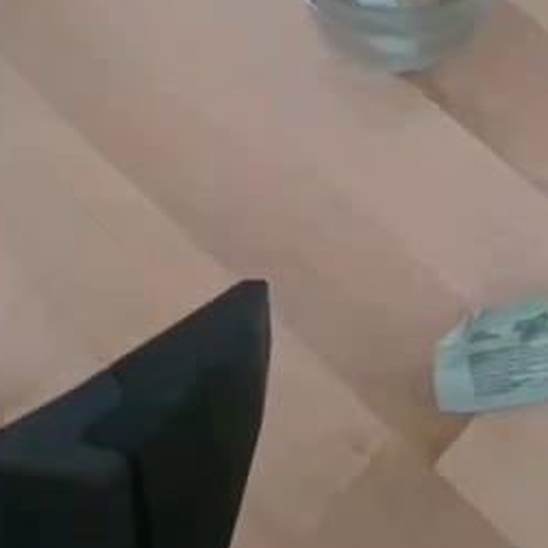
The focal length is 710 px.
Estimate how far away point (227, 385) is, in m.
0.081
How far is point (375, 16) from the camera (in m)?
0.212
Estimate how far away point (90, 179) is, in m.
0.259
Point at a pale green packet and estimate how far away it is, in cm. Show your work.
Pixel: (499, 357)
Opposite edges: (495, 309), (510, 406)
Apparent span = √((510 − 495)² + (406 − 309)²) = 98 px
Physical span ≈ 3.2 cm
Depth = focal length × physical span / apparent span = 710 × 3.2 / 98 = 23.2 cm
